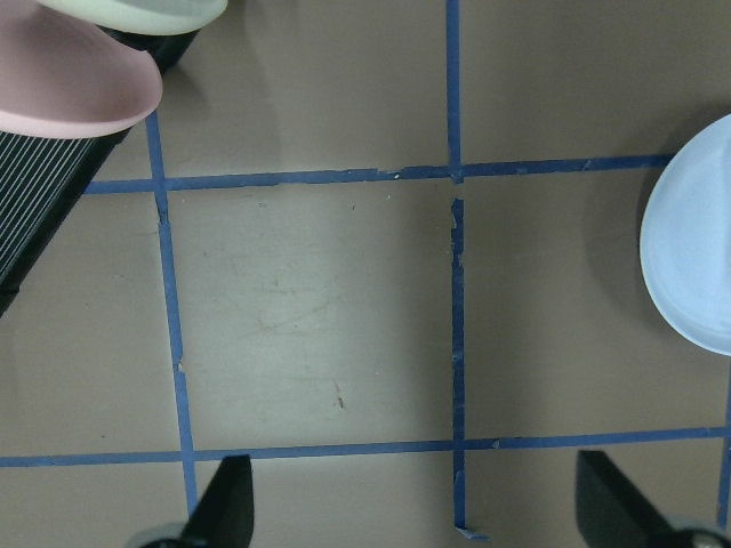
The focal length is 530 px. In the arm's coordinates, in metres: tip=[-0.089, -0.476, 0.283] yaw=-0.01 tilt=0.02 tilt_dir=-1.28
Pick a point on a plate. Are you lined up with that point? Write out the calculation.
Plate: pixel (687, 222)
Where the gripper would land: (383, 299)
Gap right in the picture: about 0.248 m
Gap up in the picture: about 0.059 m
Picture right, in the arm's axes = (cos(yaw), sin(yaw)) = (cos(-0.01), sin(-0.01)) = (1.000, -0.010)
Picture up, in the arm's axes = (-sin(yaw), cos(yaw)) = (0.010, 1.000)
Move = gap right * picture right + gap up * picture up = 0.248 * (1.000, -0.010) + 0.059 * (0.010, 1.000) = (0.249, 0.057) m
Target = tip + move = (-0.089, -0.476) + (0.249, 0.057) = (0.160, -0.419) m
Length of the move = sqrt(0.249^2 + 0.057^2) = 0.255 m
Lined up (within 0.02 m)? 0.255 >= 0.02, so no
